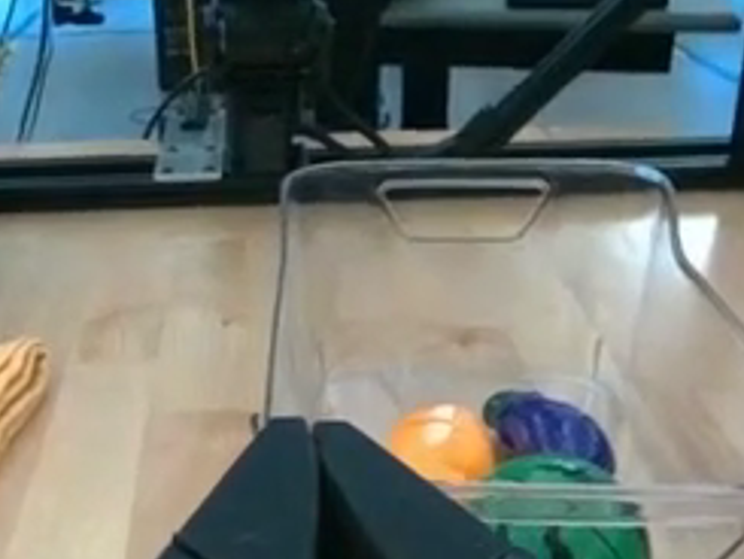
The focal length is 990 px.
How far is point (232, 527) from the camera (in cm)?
7.8
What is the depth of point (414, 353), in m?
0.508
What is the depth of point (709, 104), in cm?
80.4
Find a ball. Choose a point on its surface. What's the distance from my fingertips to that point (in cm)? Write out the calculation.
Where the fingertips would meet: pixel (320, 472), depth ≈ 11.0 cm
Ball: pixel (542, 426), depth ≈ 38.4 cm
Forward = object depth - fingertip depth = 38.4 - 11.0 = 27.4 cm
Right of the fingertips ≈ 11.2 cm
Down from the fingertips ≈ 3.0 cm
Straight-line distance = √(forward² + right² + down²) = √(27.4² + 11.2² + 3.0²) = 29.8 cm
